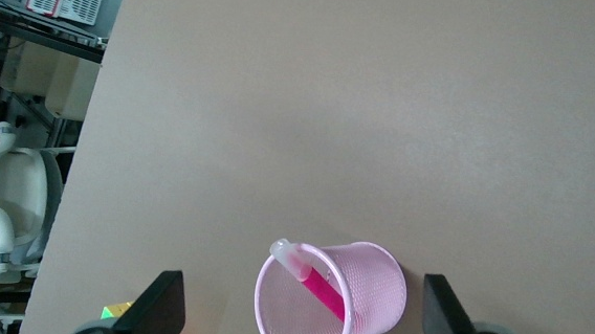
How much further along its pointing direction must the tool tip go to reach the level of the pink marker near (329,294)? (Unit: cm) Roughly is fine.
17 cm.

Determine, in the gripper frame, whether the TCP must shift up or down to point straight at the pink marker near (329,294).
Down.

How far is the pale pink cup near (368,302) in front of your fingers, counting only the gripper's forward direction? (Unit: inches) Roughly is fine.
5 in.

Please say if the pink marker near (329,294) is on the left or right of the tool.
Right.

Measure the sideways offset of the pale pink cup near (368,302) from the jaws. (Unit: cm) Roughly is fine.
Right 4 cm.

